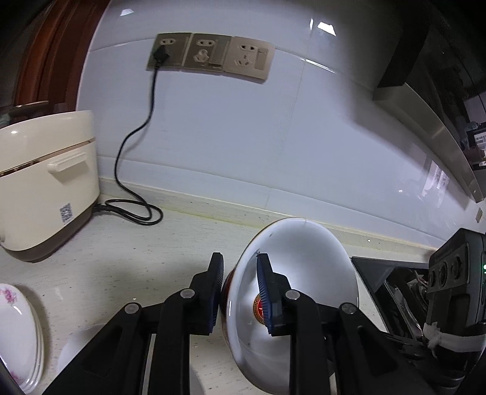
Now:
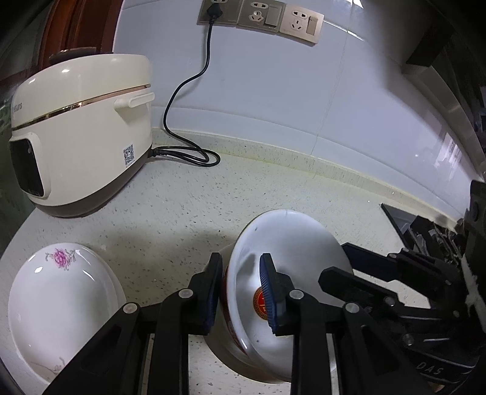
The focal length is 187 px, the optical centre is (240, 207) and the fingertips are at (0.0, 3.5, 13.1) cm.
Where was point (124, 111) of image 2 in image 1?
[56, 174]
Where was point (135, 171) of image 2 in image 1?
[77, 227]
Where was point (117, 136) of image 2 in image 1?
[52, 196]
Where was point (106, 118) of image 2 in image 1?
[41, 180]
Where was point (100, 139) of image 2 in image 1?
[38, 199]
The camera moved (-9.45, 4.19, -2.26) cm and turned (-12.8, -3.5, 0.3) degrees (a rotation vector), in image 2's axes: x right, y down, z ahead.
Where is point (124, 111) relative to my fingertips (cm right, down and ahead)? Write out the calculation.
Match in image 1: (56, 174)
Lens distortion: too large to triangulate
Depth ~ 18.6 cm
Right of the camera ~ -15.2 cm
Down from the camera ~ -12.6 cm
Offset = (right, down, depth) - fingertips = (-15.2, -12.6, 18.6) - (0.0, 3.5, 13.1) = (-15.2, -16.1, 5.5) cm
Is that point where the fingertips would close? no
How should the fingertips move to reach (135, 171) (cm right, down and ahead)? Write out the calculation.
Match in image 1: (77, 227)
Lens distortion: too large to triangulate
Depth ~ 27.1 cm
Right of the camera ~ -17.6 cm
Down from the camera ~ -6.0 cm
Offset = (right, down, depth) - fingertips = (-17.6, -6.0, 27.1) - (0.0, 3.5, 13.1) = (-17.6, -9.5, 14.0) cm
Is that point where the fingertips would close? no
